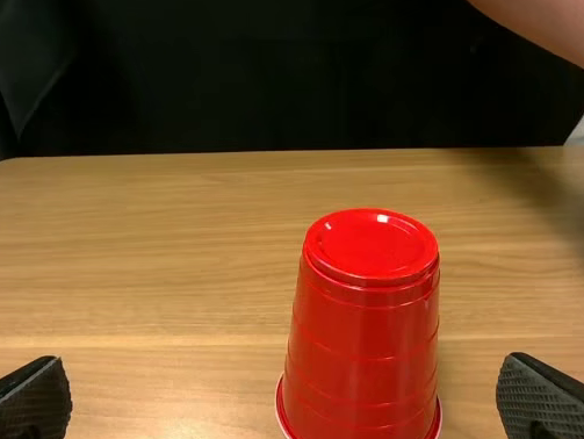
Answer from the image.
**Report the point-to-point distance between point (40,122) and point (494,415). I need it in mm.**
Around 659 millimetres

**Point (494,415) and point (40,122): which of them is farther from the lens?**
Point (40,122)

**depth check: point (165,130) beyond point (373,389)? Yes or no?**
Yes

**What depth does the camera see point (362,33) at (mm)?**
Around 592 millimetres

